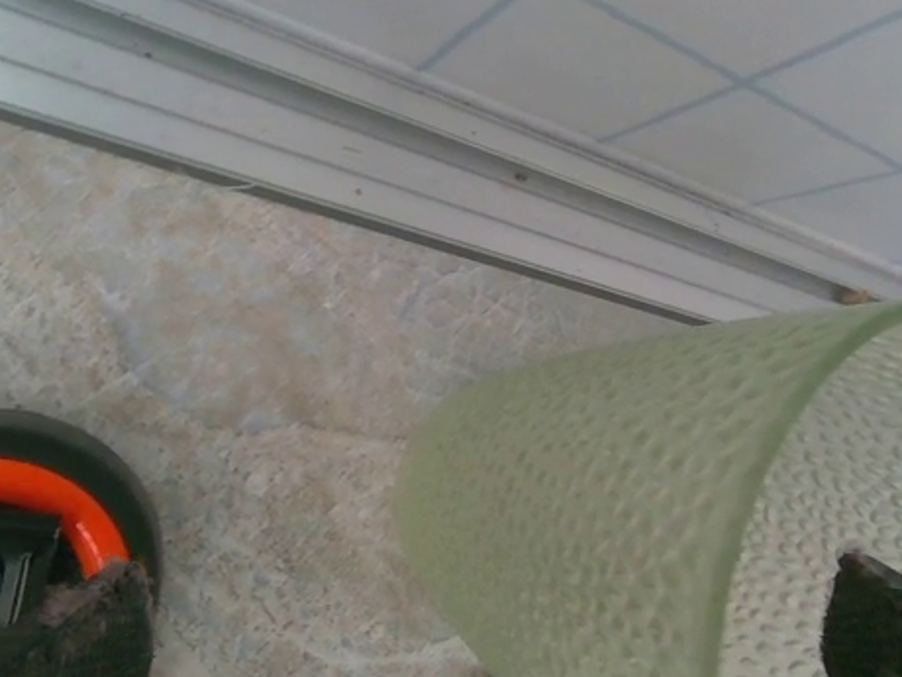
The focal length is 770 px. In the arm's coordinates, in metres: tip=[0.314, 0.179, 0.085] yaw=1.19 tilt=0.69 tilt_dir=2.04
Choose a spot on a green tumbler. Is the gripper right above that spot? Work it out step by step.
Green tumbler: pixel (679, 511)
Going straight down, the gripper lands at: (310, 496)
Error right in the picture ≈ 0.011 m
Error up in the picture ≈ 0.014 m
Picture right, in the arm's axes = (cos(yaw), sin(yaw)) = (cos(1.19), sin(1.19)) = (0.372, 0.928)
Picture up, in the arm's axes = (-sin(yaw), cos(yaw)) = (-0.928, 0.372)
Move = error right · picture right + error up · picture up = 0.011 · (0.372, 0.928) + 0.014 · (-0.928, 0.372) = (-0.009, 0.015) m
New position = tip + move = (0.314, 0.179) + (-0.009, 0.015) = (0.305, 0.194) m
Length of the move = √((-0.009)² + 0.015²) = 0.017 m
Lined up (within 0.02 m)? 0.017 < 0.02, so yes
